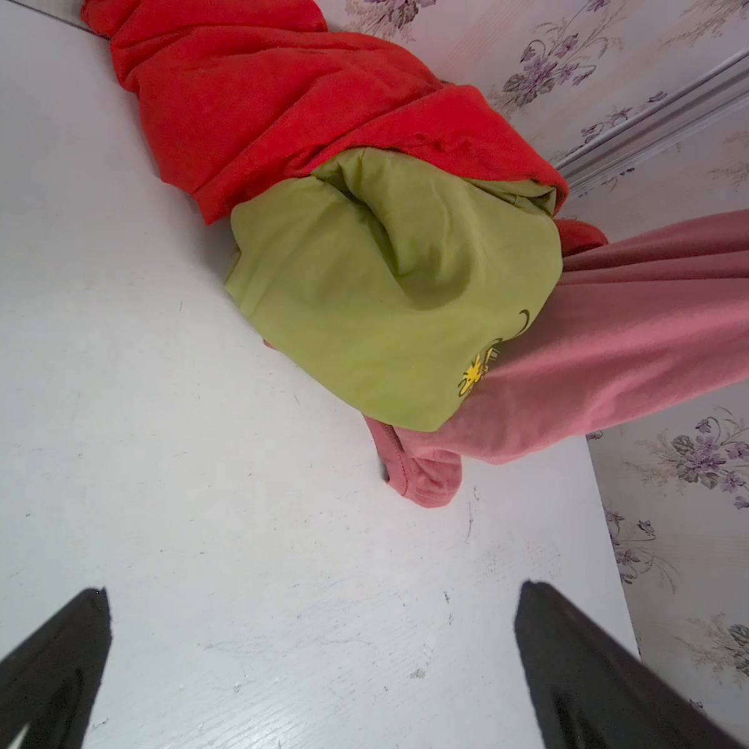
in the image, relative to the red cloth at 260,92, is the fabric at 685,308 left or right? Right
is the red cloth at 260,92 down or up from the fabric at 685,308 in the photo? one word answer Up
fingertips past the fabric at 685,308 after moving the gripper 30 cm forward? Yes
